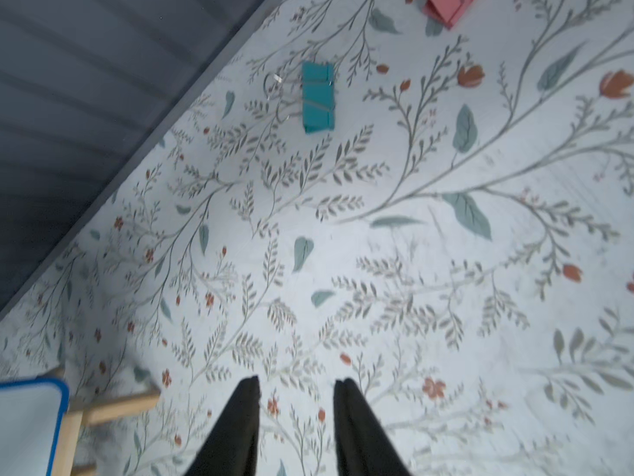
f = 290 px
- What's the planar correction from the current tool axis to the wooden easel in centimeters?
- Just 19.9 centimetres to the left and 19.7 centimetres down.
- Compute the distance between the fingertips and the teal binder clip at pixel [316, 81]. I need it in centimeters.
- The teal binder clip at pixel [316, 81] is 21.6 centimetres away.
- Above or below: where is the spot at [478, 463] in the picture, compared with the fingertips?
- In the picture, the spot at [478, 463] is below the fingertips.
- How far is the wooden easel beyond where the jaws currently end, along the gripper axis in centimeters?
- I'd say 12.0 centimetres.
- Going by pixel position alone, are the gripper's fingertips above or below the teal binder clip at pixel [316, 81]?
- The gripper's fingertips appear below the teal binder clip at pixel [316, 81] in the shot.
